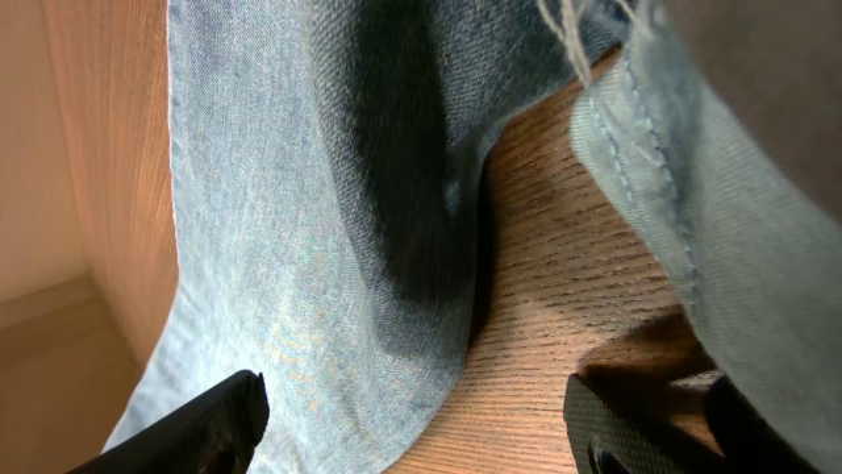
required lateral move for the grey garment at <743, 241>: Right
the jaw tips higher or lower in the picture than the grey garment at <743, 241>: Lower
